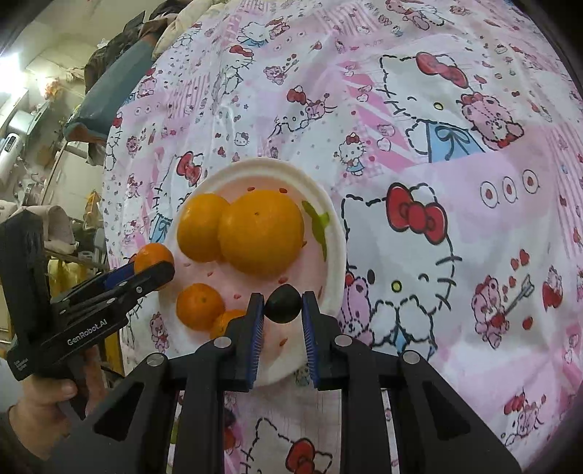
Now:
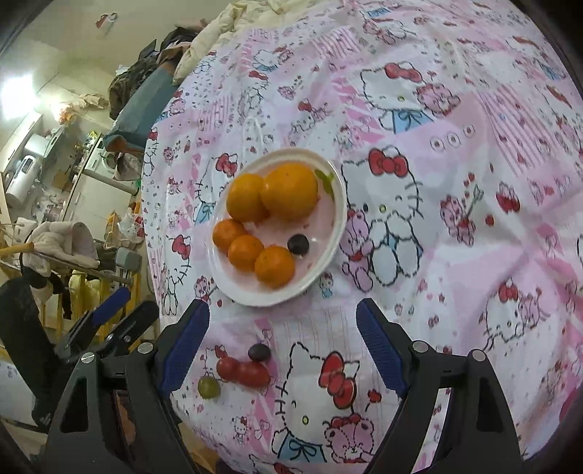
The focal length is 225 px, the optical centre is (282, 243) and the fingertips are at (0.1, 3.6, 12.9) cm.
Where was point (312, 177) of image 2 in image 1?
[297, 214]
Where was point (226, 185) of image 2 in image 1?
[186, 198]
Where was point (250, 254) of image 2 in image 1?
[203, 314]
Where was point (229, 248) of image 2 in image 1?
[176, 299]
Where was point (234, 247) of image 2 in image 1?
[181, 300]
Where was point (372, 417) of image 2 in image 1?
out of view
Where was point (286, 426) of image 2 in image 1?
out of view
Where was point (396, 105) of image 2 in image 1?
[433, 114]
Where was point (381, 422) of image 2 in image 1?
out of view
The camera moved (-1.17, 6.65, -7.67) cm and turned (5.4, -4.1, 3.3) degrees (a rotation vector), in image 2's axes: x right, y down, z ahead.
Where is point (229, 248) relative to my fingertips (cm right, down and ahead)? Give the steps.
In image 1: (176, 299)
Lens distortion: significant, but it mostly cancels in the depth
Without the rotation = (176, 299) rotated by (-5.4, 4.1, -3.3) degrees = (196, 326)
Shift in y = 326 - 248 = 78 px
Pixels from centre = 326 - 243 = 83 px
Depth = (focal length × move down - pixels from centre × move ahead) / shift = (225 × 6.65 - 83 × (-7.67)) / 78 = (1496.25 - (-636.61)) / 78 = 2132.86 / 78 = 27.3 cm
Right of the camera ≈ -6.7 cm
Down from the camera ≈ 0.7 cm
Offset = (right, down, depth) - fingertips = (-6.7, 0.7, 27.3) - (0.1, 3.6, 12.9) = (-6.8, -2.9, 14.4) cm
Between the fingers? no
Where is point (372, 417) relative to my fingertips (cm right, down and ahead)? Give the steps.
In image 1: out of view, so can't triangulate
Depth ≈ 13.1 cm
Right of the camera ≈ 7.3 cm
Down from the camera ≈ 14.1 cm
Offset = (right, down, depth) - fingertips = (7.3, 14.1, 13.1) - (0.1, 3.6, 12.9) = (7.2, 10.5, 0.2) cm
Between the fingers? no
